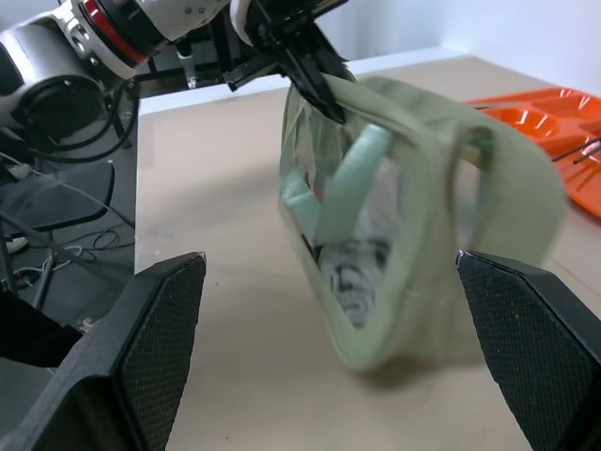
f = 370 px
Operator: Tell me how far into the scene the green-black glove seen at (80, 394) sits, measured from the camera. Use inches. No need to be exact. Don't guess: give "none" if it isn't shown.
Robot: none
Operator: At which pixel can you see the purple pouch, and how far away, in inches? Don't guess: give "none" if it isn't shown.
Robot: none
